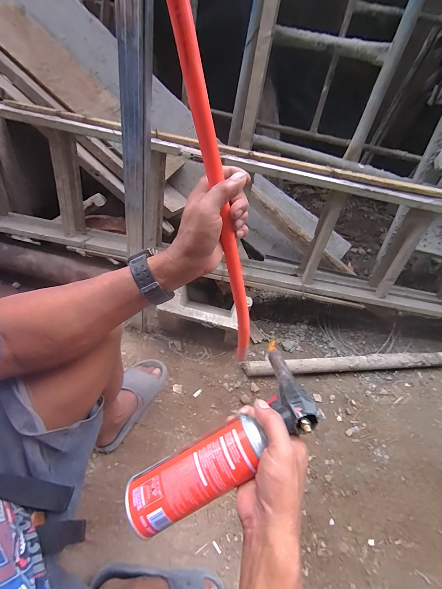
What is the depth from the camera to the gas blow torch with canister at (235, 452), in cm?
32.8
